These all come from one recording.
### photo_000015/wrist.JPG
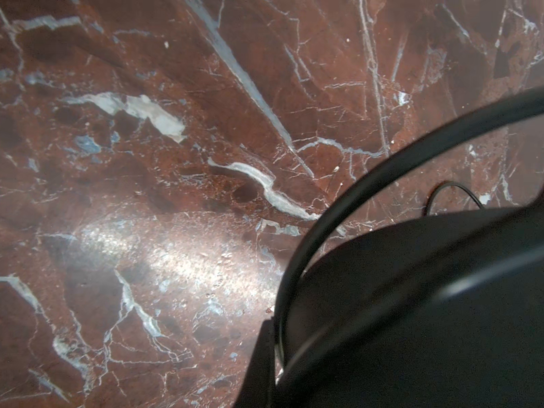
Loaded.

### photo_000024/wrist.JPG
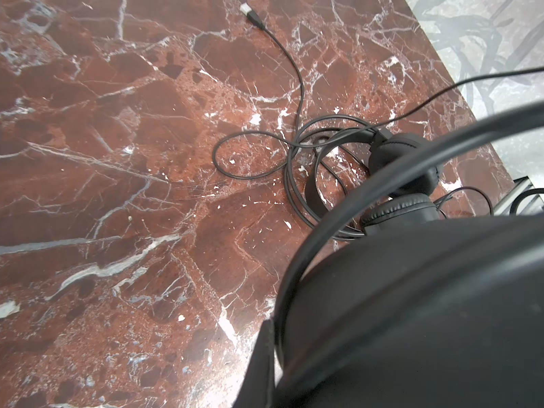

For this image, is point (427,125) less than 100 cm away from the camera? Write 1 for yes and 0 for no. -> 1
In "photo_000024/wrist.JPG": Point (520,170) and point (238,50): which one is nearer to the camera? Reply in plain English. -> Point (238,50) is in front.
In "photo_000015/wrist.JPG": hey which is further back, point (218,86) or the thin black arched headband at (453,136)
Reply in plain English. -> Point (218,86) sits farther back.
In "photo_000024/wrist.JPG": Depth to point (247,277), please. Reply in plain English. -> Somewhere near 29.1 cm.
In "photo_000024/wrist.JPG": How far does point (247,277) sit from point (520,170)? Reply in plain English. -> About 74.4 cm apart.
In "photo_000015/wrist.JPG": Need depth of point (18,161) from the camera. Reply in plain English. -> Its depth is about 12.1 cm.
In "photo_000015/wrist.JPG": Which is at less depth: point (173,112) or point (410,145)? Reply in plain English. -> I'd say point (410,145).
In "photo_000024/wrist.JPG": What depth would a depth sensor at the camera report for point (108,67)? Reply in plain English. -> Roughly 30.7 cm from the viewpoint.
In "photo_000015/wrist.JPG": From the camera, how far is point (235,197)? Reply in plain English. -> Maybe 16.0 cm.
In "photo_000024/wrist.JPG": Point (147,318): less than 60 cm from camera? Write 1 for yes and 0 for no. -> 1
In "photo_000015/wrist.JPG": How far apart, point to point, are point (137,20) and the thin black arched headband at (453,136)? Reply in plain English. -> Somewhere around 15.1 cm.
